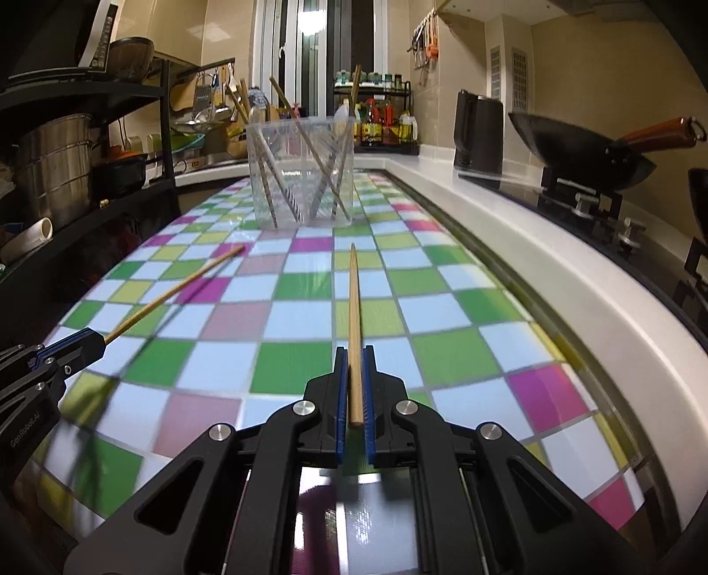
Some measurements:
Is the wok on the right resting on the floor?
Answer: No, it's on the stove.
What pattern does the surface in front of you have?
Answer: It has a checkered pattern of white, green, pink and yellow-green squares.
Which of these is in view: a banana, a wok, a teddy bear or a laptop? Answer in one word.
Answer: Wok
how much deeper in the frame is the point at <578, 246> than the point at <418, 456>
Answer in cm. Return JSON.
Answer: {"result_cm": 13.9}
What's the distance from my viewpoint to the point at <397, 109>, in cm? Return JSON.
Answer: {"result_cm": 118.9}
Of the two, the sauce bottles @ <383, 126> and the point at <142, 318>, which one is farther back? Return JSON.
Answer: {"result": "sauce bottles @ <383, 126>"}
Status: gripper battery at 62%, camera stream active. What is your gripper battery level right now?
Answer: It's at 62%.
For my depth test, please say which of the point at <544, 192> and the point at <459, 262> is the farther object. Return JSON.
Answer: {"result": "point at <544, 192>"}
